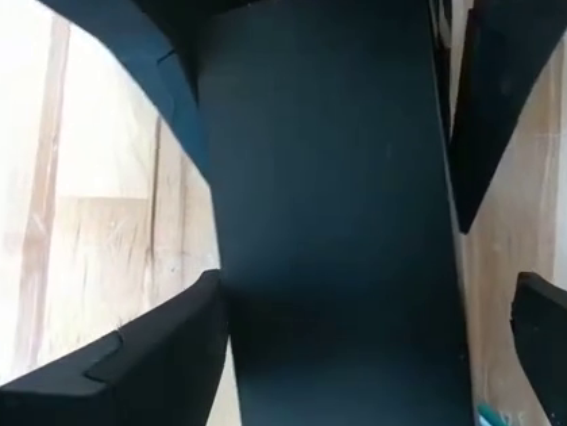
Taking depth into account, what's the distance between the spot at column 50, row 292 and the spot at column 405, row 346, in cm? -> 14.4
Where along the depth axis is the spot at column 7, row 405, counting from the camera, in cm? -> 4.3
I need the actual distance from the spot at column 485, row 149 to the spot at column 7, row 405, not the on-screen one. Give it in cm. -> 8.5
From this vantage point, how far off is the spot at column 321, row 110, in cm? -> 8.6
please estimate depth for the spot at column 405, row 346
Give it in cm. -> 8.0
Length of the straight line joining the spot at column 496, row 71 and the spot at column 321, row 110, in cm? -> 3.3
